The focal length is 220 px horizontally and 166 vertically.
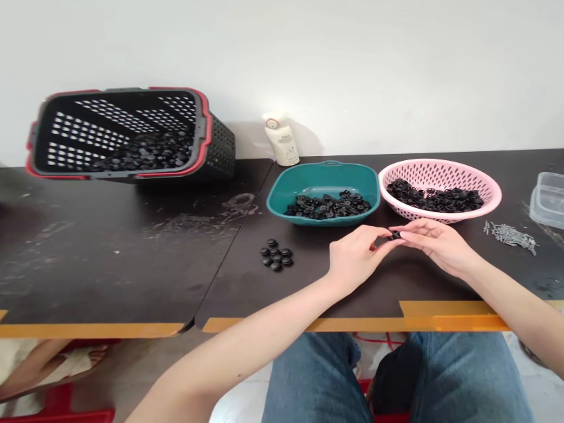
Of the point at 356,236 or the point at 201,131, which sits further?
the point at 201,131

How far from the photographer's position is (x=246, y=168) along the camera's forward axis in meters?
0.721

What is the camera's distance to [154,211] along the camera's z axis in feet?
2.082

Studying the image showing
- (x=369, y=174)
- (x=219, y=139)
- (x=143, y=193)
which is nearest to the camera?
(x=369, y=174)

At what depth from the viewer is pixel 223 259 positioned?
0.456 m

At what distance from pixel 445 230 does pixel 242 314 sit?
1.152 feet

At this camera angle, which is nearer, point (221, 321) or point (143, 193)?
point (221, 321)

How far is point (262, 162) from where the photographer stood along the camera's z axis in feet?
2.398

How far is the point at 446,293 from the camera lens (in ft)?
0.965

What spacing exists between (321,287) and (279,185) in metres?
0.280

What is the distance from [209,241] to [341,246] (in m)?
0.300

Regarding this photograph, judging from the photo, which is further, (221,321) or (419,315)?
(221,321)

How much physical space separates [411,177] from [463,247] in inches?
11.52

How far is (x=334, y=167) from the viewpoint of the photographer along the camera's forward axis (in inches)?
19.32

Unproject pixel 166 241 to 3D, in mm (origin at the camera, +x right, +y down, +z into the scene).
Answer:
(-219, 80, 535)

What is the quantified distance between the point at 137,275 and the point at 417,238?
494 millimetres

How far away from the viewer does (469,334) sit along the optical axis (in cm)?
37.2

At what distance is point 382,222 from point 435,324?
279mm

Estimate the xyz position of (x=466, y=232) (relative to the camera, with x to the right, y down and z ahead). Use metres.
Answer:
(0.369, 0.058, 0.363)

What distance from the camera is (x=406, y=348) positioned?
1.624 feet

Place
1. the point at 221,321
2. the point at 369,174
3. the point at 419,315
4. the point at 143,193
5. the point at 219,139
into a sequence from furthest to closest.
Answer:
the point at 143,193, the point at 219,139, the point at 369,174, the point at 221,321, the point at 419,315

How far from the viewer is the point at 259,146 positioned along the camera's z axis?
71.1cm

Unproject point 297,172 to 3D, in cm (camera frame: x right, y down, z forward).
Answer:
(3.9, -11.9, 51.3)
